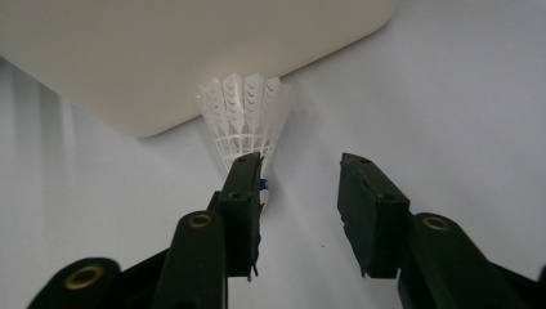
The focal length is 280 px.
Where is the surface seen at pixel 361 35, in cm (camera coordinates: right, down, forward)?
(6.6, -8.9, 20.9)

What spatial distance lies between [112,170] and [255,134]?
0.128 m

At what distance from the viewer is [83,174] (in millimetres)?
220

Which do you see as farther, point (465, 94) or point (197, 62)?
point (465, 94)

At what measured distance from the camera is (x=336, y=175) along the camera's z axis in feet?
0.595

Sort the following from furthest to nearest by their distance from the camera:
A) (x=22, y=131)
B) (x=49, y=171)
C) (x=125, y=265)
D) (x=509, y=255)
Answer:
(x=22, y=131) > (x=49, y=171) > (x=125, y=265) > (x=509, y=255)

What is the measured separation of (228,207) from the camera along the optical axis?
7.3 centimetres

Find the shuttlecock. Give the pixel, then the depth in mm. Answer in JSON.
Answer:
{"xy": [246, 112], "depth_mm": 166}

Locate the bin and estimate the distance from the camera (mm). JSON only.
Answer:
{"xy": [160, 53], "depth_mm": 151}

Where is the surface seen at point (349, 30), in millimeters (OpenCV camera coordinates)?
(55, -88, 197)

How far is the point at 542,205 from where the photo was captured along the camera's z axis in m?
0.153

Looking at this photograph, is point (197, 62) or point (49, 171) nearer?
point (197, 62)

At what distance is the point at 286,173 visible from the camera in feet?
0.618

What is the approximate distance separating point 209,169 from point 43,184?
141 millimetres

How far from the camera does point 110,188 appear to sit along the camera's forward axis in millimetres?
209

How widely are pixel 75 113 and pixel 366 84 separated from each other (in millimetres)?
250

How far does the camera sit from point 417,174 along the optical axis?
0.565ft

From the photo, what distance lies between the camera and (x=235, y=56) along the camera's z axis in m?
0.173

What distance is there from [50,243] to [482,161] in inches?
11.56
